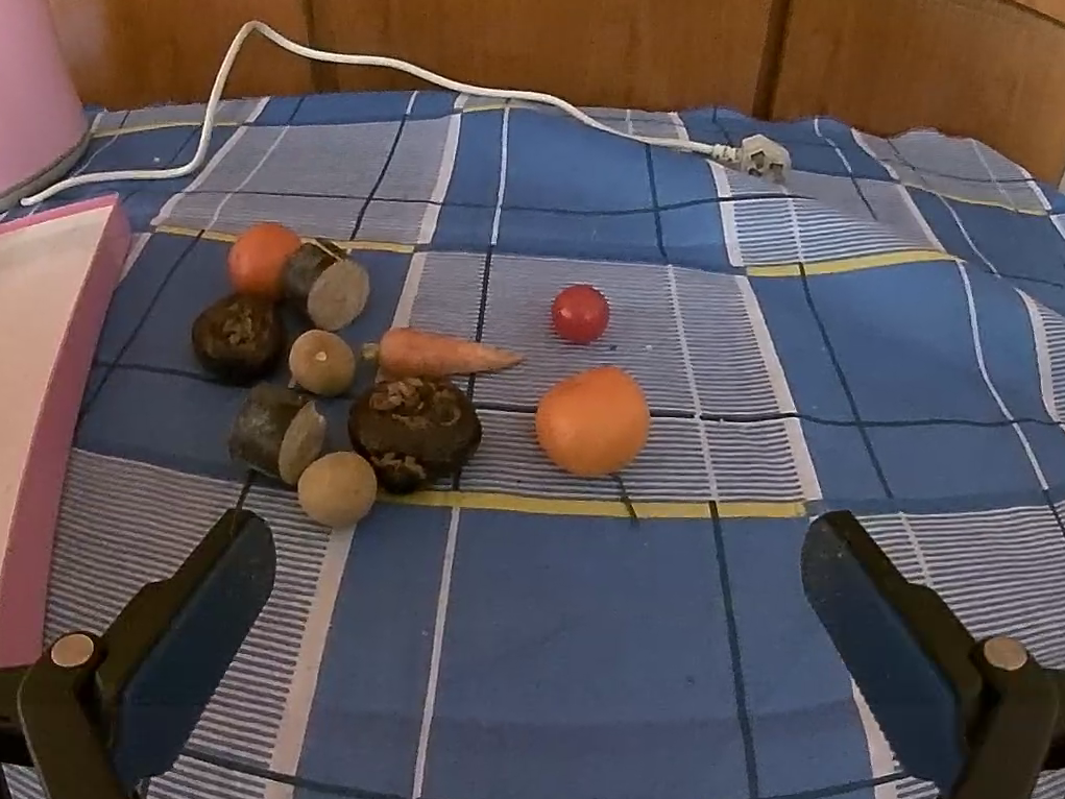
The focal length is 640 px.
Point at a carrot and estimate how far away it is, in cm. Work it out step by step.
Position in the image: (445, 354)
Edges: (374, 351), (523, 358)
Size in the image = √((523 - 374)² + (358 - 351)²) = 149 px
Actual size ≈ 6.3 cm
Distance = focal length × actual size / size in the image = 640 × 6.3 / 149 = 27.1 cm
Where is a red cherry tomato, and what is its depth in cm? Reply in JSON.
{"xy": [581, 314], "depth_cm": 27.7}
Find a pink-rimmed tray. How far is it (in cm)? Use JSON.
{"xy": [70, 314], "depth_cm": 22.6}
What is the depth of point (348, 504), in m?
0.196
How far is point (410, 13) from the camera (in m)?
0.466
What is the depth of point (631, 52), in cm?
48.3
